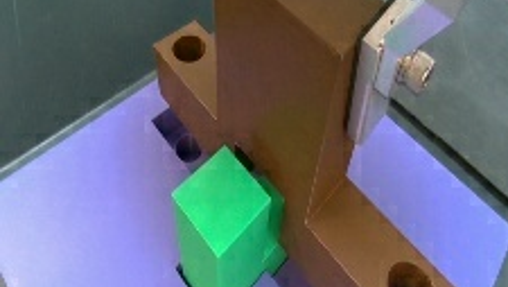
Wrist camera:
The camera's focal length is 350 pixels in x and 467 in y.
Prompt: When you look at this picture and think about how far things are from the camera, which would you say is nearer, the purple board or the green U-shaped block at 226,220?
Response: The green U-shaped block

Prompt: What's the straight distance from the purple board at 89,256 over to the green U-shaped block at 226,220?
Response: 8.9 centimetres

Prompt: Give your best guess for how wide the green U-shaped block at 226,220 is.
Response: 5.6 centimetres

